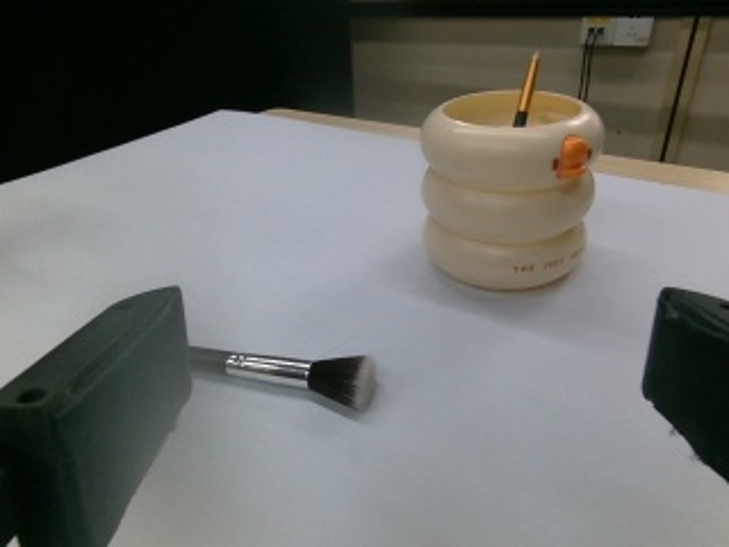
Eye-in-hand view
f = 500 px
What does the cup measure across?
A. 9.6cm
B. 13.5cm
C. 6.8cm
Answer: A
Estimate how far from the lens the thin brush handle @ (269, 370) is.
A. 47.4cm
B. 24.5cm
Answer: B
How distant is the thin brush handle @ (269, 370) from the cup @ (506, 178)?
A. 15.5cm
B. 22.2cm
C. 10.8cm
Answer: A
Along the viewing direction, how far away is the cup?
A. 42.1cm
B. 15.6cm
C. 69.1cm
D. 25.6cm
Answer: D
